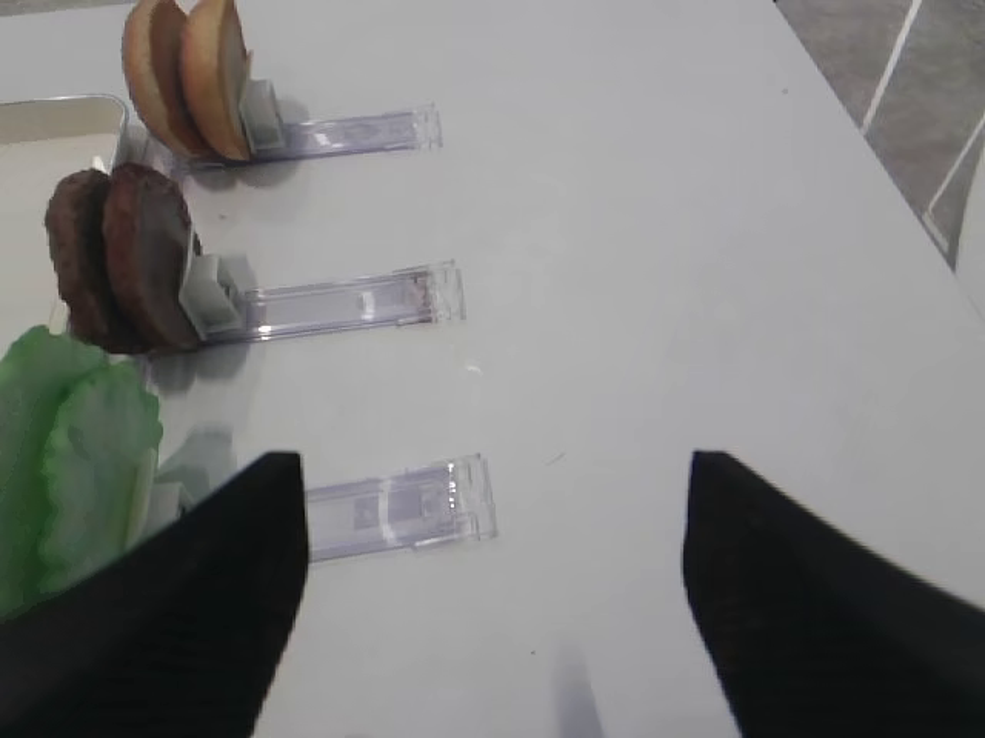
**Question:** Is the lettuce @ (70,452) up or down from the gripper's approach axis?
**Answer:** To aim directly at the lettuce @ (70,452), the end effector must shift, in its own frame, down.

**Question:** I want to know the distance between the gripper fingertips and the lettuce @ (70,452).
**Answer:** I estimate 19.1 cm.

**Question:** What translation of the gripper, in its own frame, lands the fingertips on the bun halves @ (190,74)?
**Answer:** It's 16.7 cm to the left, 5.3 cm up and 34.0 cm forward in the gripper's frame.

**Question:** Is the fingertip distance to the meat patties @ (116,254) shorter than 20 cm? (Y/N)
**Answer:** N

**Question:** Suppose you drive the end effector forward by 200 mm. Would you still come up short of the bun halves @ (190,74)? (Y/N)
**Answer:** Y

